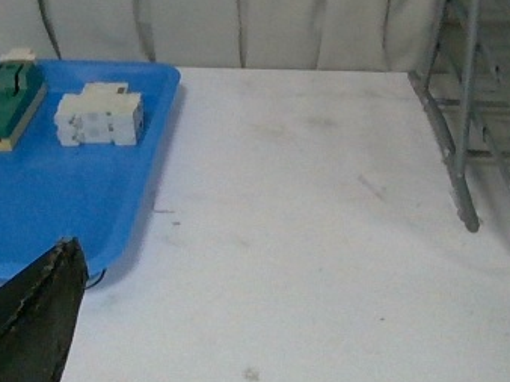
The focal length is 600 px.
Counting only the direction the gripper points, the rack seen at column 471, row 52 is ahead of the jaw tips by 37.8 cm.
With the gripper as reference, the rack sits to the right.
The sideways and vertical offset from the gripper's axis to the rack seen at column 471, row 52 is 16.1 cm right and 12.9 cm down.
